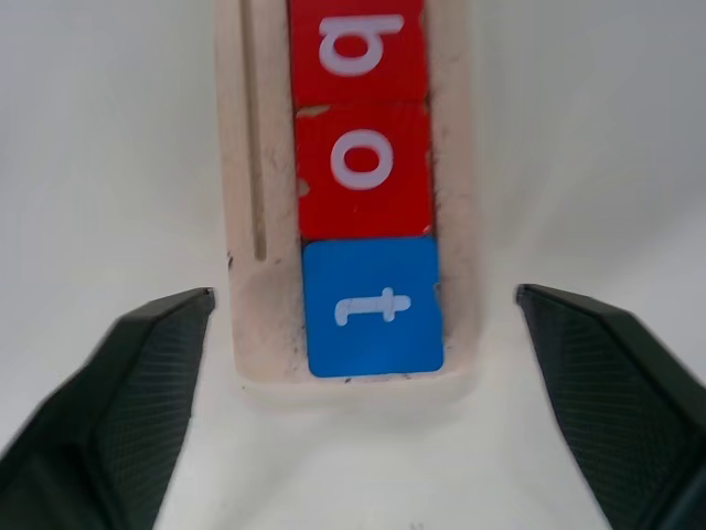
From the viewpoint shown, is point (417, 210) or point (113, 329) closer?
point (113, 329)

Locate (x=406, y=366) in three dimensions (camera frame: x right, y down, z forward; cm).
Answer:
(1.4, 2.4, 10.4)

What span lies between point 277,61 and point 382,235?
0.050 metres

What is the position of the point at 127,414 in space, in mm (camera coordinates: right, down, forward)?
(-31, 21, 61)

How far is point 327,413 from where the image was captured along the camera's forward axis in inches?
4.83

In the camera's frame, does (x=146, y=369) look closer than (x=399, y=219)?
Yes

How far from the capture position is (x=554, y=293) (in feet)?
0.291

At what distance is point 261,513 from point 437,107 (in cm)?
12.1

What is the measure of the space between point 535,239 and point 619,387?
5.5 centimetres

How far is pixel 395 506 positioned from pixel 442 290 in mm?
64

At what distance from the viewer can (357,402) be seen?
0.122 m

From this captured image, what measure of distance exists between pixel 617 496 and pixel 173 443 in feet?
0.244

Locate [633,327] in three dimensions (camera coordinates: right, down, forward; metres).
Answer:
(0.046, 0.010, 0.070)

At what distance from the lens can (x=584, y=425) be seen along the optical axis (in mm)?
75

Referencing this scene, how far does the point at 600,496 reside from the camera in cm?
7.2

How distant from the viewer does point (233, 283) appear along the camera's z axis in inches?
4.30

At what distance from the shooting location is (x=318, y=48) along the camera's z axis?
104mm

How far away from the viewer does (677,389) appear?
60 millimetres

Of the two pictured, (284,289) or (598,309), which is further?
(284,289)

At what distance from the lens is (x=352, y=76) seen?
0.340 feet
